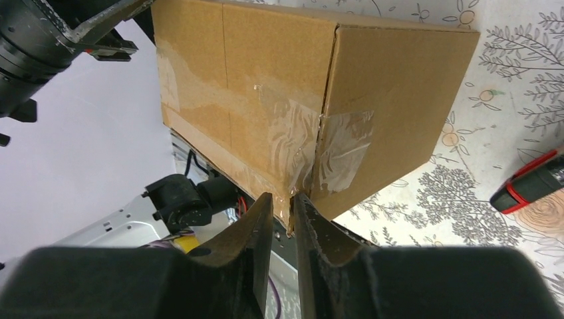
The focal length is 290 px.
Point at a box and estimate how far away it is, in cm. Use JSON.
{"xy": [308, 92], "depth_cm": 12.9}
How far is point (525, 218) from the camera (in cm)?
21.2
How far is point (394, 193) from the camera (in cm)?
29.1
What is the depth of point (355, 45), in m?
0.118
